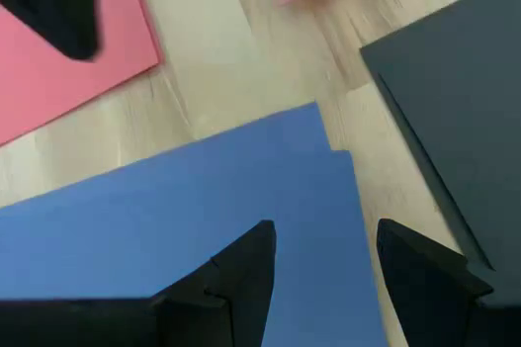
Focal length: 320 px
The remaining forward travel before the fingers are even with the blue paper at column 180, row 217 is 3.7 centimeters.
The lateral correction needed for the blue paper at column 180, row 217 is to the left.
